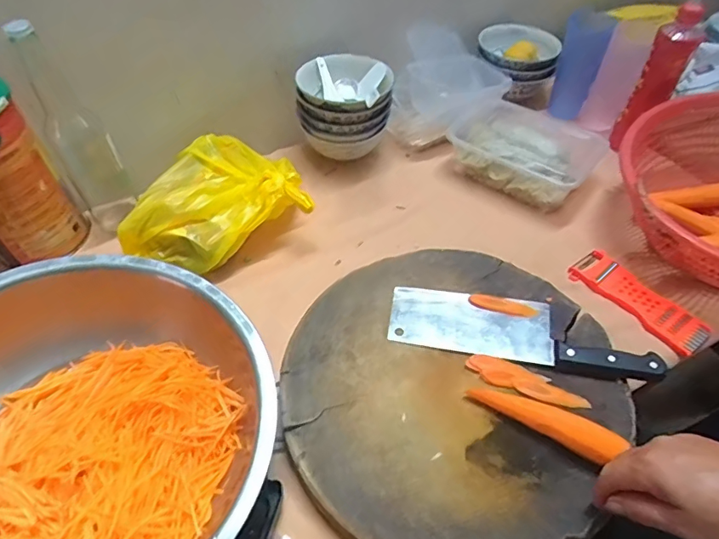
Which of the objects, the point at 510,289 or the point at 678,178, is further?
the point at 678,178

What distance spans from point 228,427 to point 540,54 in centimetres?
86.5

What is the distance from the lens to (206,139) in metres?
0.731

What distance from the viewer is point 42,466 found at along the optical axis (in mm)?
438

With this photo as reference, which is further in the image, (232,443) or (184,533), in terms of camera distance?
(232,443)

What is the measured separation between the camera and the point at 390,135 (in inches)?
34.72

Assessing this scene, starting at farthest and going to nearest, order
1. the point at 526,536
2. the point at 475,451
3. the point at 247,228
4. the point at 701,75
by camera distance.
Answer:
the point at 701,75 > the point at 247,228 > the point at 475,451 > the point at 526,536

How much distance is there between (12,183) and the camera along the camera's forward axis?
1.946 ft

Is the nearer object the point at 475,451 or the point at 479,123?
the point at 475,451

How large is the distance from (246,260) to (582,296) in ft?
1.520

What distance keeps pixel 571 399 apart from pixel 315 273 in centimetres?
34.8

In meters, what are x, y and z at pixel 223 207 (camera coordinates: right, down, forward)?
(-0.184, -0.085, 0.658)

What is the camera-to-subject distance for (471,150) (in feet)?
2.439

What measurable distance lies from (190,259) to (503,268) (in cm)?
40.4

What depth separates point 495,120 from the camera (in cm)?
82.9

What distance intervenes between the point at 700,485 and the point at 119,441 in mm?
484

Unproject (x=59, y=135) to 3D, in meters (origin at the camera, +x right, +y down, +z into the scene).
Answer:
(-0.377, -0.168, 0.610)

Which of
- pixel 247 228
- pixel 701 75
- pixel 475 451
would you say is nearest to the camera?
pixel 475 451

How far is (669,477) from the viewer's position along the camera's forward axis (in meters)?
0.355

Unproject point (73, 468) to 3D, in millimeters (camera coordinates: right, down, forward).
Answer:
(-256, 178, 435)

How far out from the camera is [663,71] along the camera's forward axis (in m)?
0.685

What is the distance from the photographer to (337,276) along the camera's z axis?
0.657m

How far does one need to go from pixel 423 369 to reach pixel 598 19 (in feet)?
2.074
